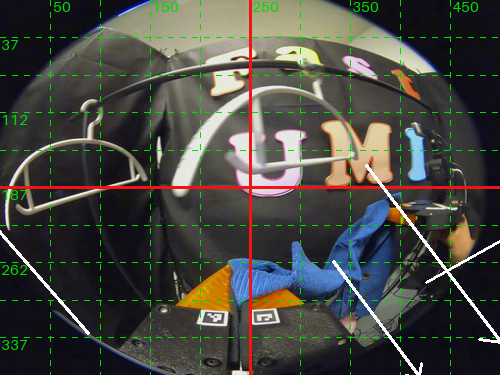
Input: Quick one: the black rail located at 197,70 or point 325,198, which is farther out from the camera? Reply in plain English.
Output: point 325,198
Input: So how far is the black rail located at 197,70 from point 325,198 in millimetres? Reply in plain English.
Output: Roughly 648 millimetres in a straight line.
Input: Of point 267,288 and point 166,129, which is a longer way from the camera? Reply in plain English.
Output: Point 166,129.
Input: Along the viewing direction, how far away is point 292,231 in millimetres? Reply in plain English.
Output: About 667 millimetres.
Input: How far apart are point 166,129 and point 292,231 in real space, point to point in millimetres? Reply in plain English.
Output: That's roughly 778 millimetres.
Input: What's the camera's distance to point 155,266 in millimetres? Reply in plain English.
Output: About 625 millimetres.
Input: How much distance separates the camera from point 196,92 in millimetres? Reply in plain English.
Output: The depth is 672 millimetres.
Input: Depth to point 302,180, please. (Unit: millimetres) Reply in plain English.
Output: I'd estimate 644 millimetres.
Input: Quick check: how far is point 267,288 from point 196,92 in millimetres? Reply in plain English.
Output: About 884 millimetres.
